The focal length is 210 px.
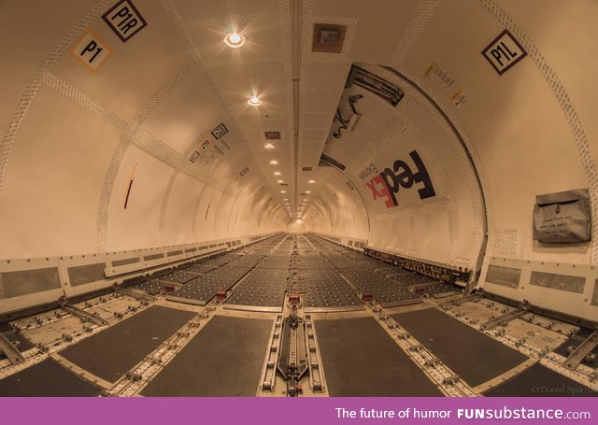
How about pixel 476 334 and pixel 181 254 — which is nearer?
pixel 476 334

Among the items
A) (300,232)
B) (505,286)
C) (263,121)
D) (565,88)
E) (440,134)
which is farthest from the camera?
(300,232)

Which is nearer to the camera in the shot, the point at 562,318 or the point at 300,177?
the point at 562,318

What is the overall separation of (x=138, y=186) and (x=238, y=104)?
124 inches

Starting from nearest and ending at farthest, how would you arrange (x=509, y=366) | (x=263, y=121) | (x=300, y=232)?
(x=509, y=366) → (x=263, y=121) → (x=300, y=232)

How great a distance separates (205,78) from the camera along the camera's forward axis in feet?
14.5

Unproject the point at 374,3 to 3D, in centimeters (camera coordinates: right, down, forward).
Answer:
(106, -295, 299)

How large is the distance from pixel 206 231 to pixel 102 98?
642 cm

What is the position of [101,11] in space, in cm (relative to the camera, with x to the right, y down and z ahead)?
(-257, -261, 276)

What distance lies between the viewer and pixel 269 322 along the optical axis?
319 cm

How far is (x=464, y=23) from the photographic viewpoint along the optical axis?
3010 mm

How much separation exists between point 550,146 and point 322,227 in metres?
26.2

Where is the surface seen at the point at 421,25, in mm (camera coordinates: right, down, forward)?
(1883, -2864, 3254)

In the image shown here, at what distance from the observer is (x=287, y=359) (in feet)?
7.65

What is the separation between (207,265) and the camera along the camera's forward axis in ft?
24.1

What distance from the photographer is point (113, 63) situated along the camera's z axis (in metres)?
3.26

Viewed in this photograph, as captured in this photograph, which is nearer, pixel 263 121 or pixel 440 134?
pixel 440 134

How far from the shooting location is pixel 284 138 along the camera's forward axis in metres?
7.51

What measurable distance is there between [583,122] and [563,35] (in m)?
1.09

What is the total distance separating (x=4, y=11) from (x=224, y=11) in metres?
2.38

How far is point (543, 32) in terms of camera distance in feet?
8.68

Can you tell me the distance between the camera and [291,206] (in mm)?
27234

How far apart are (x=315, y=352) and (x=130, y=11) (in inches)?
199
